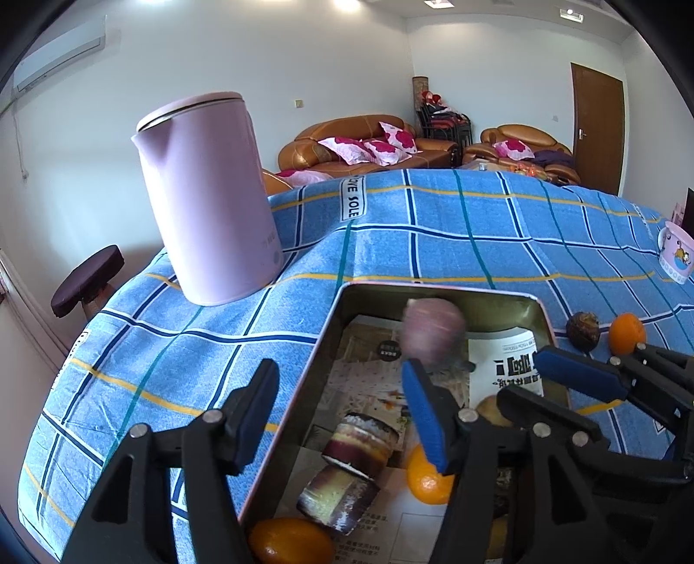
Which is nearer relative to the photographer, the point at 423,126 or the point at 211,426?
the point at 211,426

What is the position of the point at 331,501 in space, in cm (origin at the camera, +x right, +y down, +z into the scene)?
(-0.4, 9.1, 9.2)

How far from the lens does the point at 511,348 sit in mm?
167

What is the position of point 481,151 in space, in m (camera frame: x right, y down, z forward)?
(1.709, -1.746, 2.502)

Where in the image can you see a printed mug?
(677, 256)

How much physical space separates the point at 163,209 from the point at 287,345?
0.179 metres

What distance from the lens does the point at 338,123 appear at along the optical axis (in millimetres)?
2256

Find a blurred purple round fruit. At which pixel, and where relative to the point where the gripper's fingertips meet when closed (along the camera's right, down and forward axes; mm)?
[434,332], offset (57, -13, 20)

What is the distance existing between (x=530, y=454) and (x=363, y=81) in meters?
3.653

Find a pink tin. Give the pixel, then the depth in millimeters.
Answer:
[434,290], 177 millimeters

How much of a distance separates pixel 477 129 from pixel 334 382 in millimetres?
4340

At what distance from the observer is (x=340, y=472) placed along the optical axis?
10.6cm

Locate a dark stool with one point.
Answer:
[87,282]

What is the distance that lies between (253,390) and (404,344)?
10.6 centimetres

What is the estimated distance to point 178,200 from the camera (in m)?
0.200

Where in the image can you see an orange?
[627, 334]

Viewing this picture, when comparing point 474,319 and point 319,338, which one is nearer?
point 319,338

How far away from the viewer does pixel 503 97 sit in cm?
241.5

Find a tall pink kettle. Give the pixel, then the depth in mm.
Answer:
(208,200), 210 mm

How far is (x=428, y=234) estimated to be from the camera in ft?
0.968

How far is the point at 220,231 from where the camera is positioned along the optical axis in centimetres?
23.1

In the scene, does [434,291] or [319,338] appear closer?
[319,338]

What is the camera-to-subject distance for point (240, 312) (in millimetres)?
255
